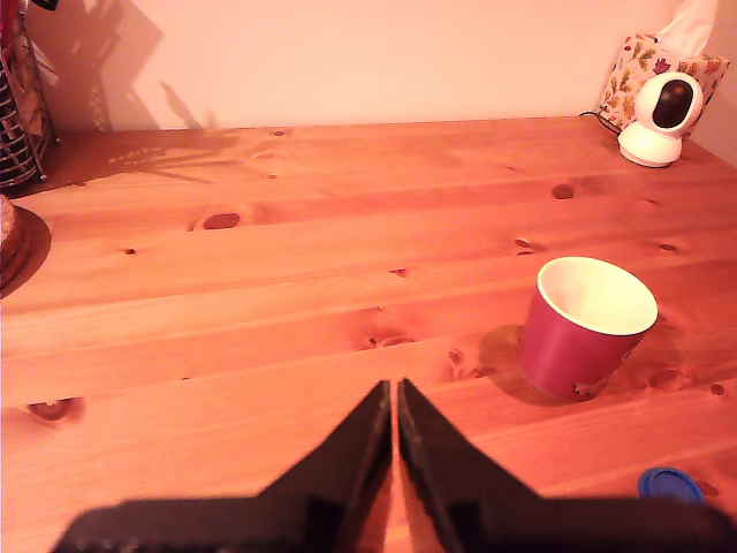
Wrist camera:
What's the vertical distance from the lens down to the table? 316mm
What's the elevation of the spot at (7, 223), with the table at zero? 35mm
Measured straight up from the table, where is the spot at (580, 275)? 81mm
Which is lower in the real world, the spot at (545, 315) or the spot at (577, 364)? the spot at (577, 364)
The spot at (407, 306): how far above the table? 0mm
